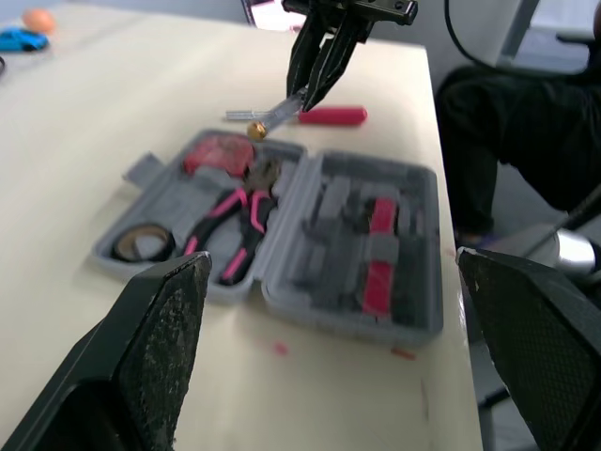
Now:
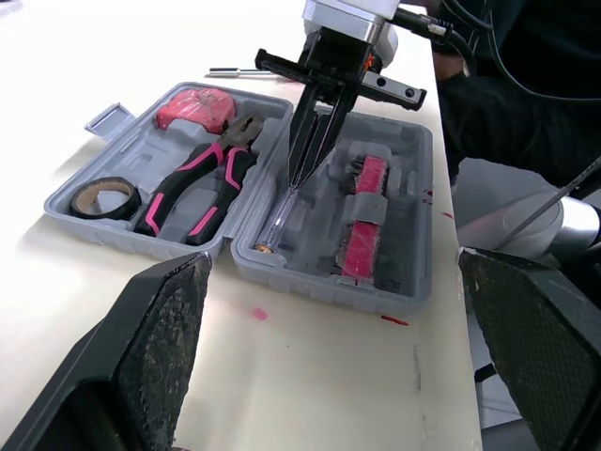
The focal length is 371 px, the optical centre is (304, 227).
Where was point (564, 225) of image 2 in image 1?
[561, 256]
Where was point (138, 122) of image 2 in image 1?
[168, 169]
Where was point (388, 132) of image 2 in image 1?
[395, 173]
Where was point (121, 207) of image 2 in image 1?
[158, 251]
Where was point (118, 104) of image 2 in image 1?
[150, 153]
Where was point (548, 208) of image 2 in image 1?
[547, 239]
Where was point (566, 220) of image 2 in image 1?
[562, 251]
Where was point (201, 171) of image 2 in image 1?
[228, 215]
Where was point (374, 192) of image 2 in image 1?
[386, 231]
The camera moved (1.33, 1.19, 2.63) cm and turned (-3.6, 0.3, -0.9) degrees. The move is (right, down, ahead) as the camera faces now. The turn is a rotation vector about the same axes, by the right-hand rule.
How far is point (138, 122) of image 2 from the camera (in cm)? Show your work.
Match in image 1: (168, 169)
Lens distortion: small
With the camera's turn undone = (168, 169) rotated by (3.6, -0.3, 0.9) degrees = (165, 143)
Disparity in x = 165 - 138 = 27 px
Pixels from centre = 165 - 304 = -139 px
Depth = (focal length · move right - pixels from centre · move ahead) / disparity = (371 · 1.33 - (-139) · 2.63) / 27 = (493.43 - (-365.57)) / 27 = 859 / 27 = 31.8 cm
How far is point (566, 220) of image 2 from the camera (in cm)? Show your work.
Match in image 1: (562, 251)
Lens distortion: small
With the camera's turn undone = (562, 251) rotated by (3.6, -0.3, 0.9) degrees = (558, 232)
Disparity in y = 232 - 220 = 12 px
Pixels from centre = 232 - 227 = 5 px
Depth = (focal length · move down - pixels from centre · move ahead) / disparity = (371 · 1.19 - 5 · 2.63) / 12 = (441.49 - 13.15) / 12 = 428.34 / 12 = 35.7 cm
